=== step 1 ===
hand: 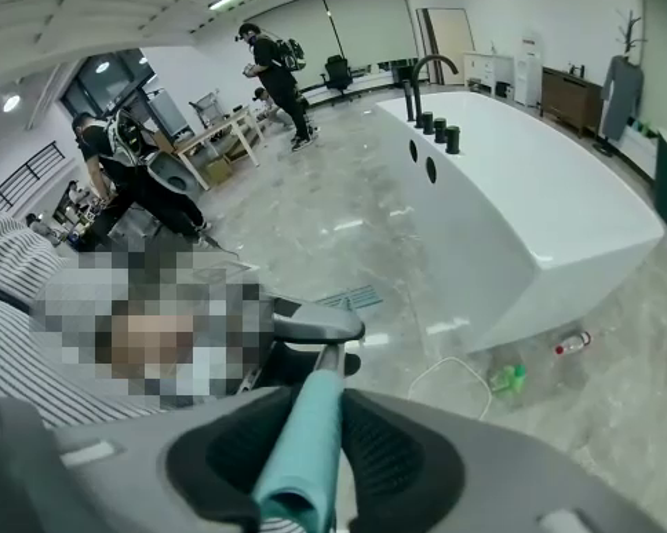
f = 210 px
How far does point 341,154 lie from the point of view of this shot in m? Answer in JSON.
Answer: {"result_m": 2.168}
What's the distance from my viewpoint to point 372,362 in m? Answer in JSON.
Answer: {"result_m": 0.819}
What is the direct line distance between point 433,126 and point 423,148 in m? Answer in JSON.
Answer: {"result_m": 0.096}
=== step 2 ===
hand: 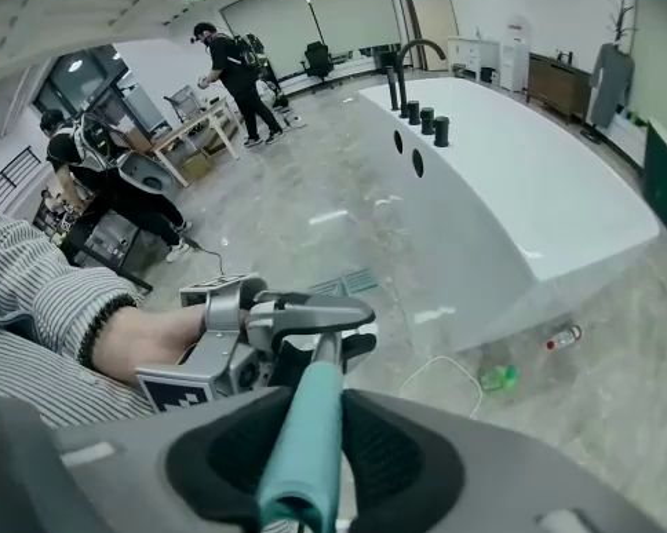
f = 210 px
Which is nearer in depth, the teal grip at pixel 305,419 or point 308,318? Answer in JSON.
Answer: {"result": "teal grip at pixel 305,419"}
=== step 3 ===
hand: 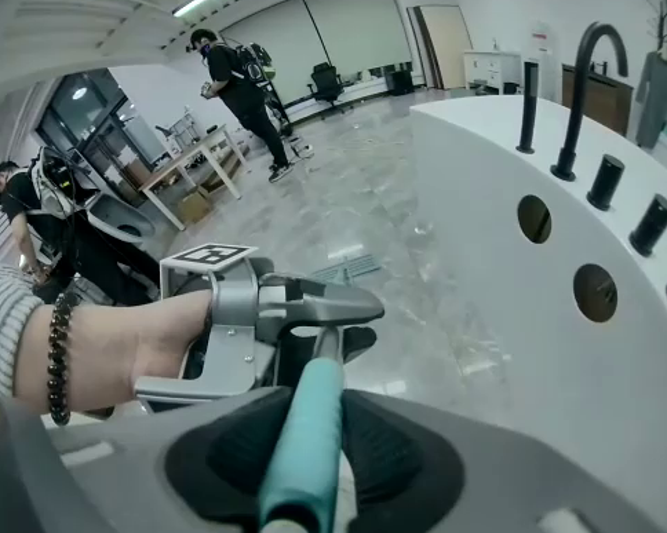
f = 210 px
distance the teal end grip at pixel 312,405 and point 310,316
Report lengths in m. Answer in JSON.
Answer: {"result_m": 0.073}
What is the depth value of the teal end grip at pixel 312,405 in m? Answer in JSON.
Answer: {"result_m": 0.094}
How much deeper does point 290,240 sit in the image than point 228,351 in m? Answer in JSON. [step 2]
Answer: {"result_m": 1.217}
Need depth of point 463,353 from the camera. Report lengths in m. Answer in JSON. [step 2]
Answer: {"result_m": 0.733}
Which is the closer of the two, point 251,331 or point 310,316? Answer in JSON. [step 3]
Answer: {"result": "point 251,331"}
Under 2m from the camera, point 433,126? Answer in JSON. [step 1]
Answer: {"result": true}
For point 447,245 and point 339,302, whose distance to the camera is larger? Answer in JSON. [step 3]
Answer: {"result": "point 447,245"}
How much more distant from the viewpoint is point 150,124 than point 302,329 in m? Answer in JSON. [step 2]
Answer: {"result_m": 3.543}
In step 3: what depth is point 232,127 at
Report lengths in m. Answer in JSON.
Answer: {"result_m": 3.680}
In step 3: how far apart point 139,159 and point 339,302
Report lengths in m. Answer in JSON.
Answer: {"result_m": 6.420}
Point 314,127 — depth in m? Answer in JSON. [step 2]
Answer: {"result_m": 2.462}
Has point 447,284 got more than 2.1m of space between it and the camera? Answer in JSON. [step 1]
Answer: {"result": false}
